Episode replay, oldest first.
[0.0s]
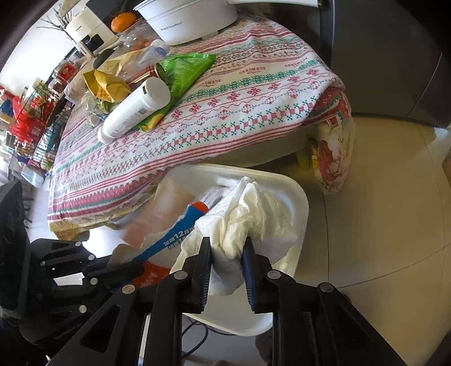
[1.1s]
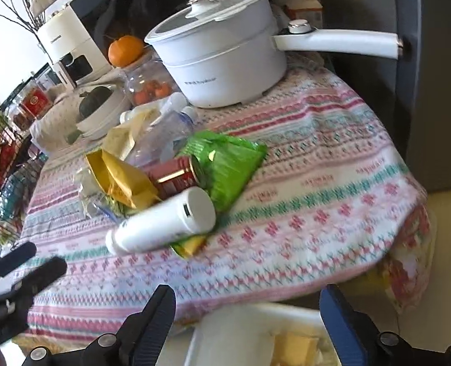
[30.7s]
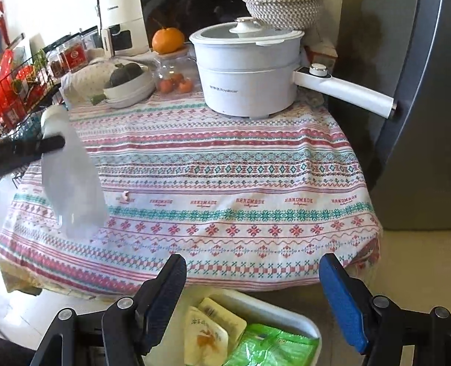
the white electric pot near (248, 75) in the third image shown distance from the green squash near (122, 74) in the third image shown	0.40 metres.
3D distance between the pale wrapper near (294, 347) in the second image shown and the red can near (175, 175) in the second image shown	0.39 metres.
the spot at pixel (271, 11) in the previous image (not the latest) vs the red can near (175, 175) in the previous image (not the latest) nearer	The red can near (175, 175) in the previous image (not the latest).
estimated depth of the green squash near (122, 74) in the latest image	0.55 metres.
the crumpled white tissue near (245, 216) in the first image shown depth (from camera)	0.11 metres.
